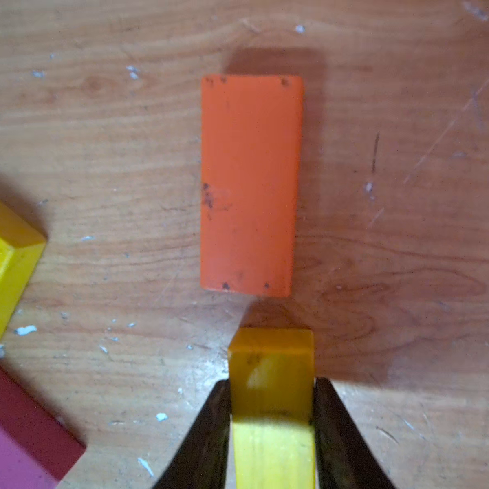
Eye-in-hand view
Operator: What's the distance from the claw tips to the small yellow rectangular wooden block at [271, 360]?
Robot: 1.9 cm.
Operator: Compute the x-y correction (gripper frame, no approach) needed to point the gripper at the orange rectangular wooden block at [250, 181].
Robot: Left by 0.8 cm, then up by 6.5 cm.
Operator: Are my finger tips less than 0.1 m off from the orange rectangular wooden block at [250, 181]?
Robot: Yes.
